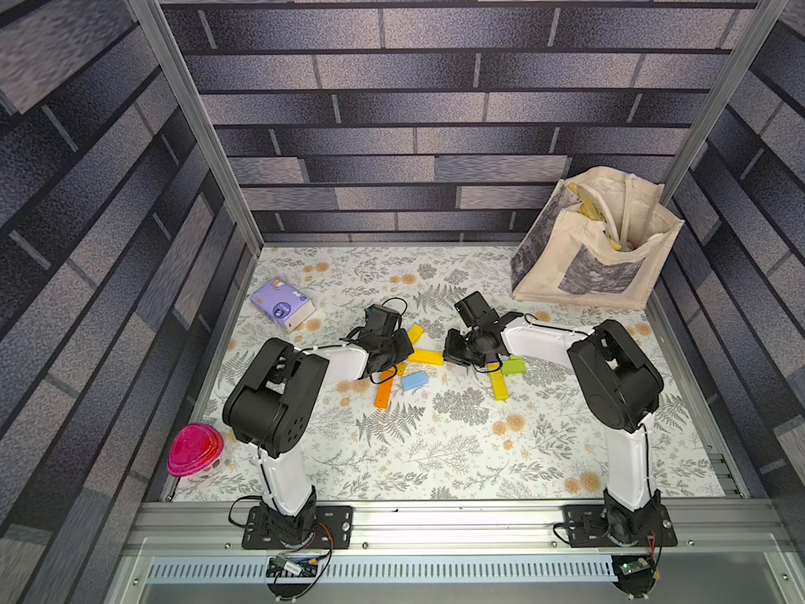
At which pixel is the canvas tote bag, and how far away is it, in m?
(594, 236), 0.889 m
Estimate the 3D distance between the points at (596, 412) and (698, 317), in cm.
61.1
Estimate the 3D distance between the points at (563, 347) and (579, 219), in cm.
42.1
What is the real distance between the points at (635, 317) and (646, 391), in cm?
59.3
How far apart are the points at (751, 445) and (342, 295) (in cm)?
100.7
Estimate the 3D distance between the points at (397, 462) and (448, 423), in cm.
13.7
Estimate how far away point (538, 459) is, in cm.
83.6
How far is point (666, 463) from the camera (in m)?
0.83
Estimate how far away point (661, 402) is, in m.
0.92
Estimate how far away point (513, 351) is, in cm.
71.7
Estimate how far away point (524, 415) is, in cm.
89.9
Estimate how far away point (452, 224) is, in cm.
122.5
